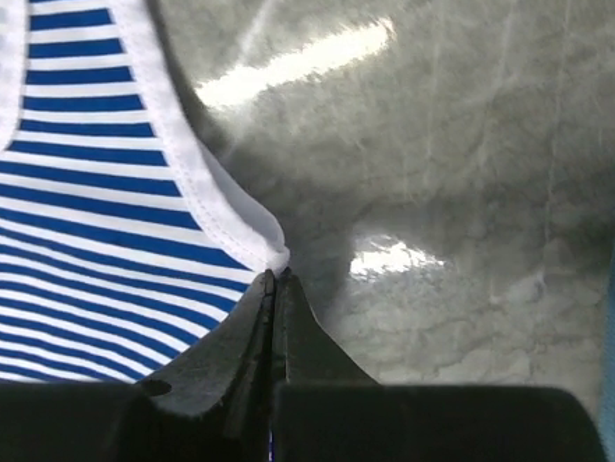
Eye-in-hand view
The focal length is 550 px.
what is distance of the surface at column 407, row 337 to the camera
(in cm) 17.9 cm
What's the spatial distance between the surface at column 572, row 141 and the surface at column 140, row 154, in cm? 13.4 cm
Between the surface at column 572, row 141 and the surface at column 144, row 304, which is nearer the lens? The surface at column 572, row 141
